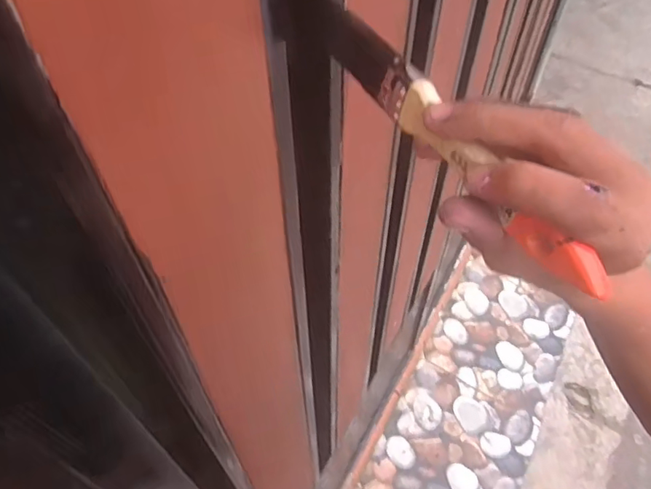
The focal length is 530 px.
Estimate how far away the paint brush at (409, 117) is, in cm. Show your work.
Opposite edges: (323, 13), (607, 298)
Real size across the line of sight ~ 15.9 cm
Apparent size = sqrt((607 - 323)**2 + (298 - 13)**2) = 402 px
Depth = focal length * real size / apparent size = 530 * 15.9 / 402 = 21.0 cm
